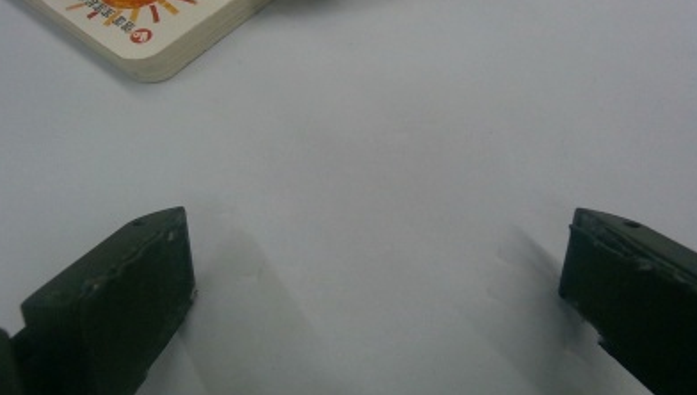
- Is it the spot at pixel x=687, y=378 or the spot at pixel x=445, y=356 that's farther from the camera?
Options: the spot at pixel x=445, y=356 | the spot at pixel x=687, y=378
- the spot at pixel x=445, y=356
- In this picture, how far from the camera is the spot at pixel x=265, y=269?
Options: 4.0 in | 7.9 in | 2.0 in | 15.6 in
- 4.0 in
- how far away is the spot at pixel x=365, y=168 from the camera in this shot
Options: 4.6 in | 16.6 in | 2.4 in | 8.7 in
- 4.6 in
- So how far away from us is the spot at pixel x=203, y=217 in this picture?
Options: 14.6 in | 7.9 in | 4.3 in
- 4.3 in
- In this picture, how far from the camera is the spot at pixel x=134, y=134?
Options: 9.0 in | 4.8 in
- 4.8 in
